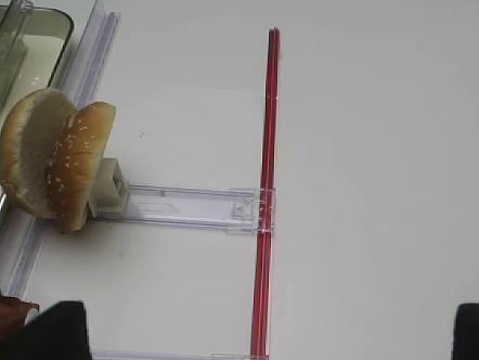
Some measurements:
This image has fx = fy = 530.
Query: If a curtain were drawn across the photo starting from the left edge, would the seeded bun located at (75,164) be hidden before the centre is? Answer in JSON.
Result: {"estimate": "yes"}
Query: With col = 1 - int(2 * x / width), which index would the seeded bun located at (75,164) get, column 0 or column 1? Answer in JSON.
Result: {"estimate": "column 1"}
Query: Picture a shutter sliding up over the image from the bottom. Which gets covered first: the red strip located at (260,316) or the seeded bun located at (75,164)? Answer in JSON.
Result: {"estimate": "the red strip"}
